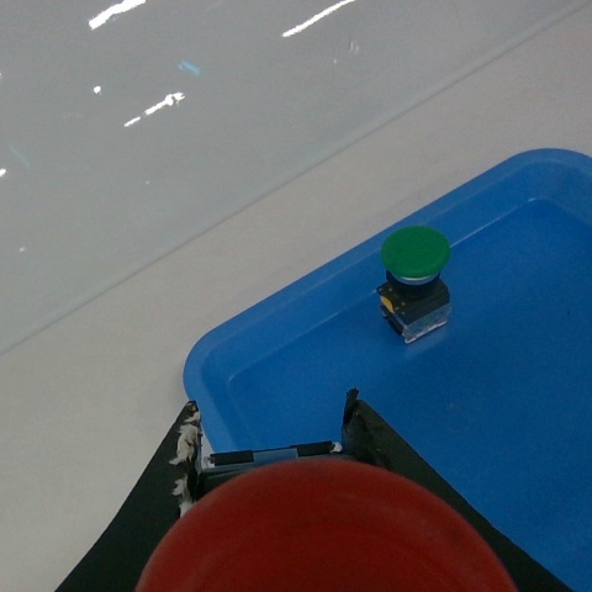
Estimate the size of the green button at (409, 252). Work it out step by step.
Physical size ≈ 3.6 cm
Endpoints: (381, 252), (449, 252)
Size in the image = 449 − 381 = 68 px
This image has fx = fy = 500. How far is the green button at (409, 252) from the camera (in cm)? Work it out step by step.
Distance = focal length × physical size ÷ size in the image = 500 × 3.6 ÷ 68 = 26.5 cm
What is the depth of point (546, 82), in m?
0.453
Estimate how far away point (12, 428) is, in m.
0.391
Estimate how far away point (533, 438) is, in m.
0.281
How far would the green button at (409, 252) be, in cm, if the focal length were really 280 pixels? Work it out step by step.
Distance = focal length × physical size ÷ size in the image = 280 × 3.6 ÷ 68 = 14.8 cm
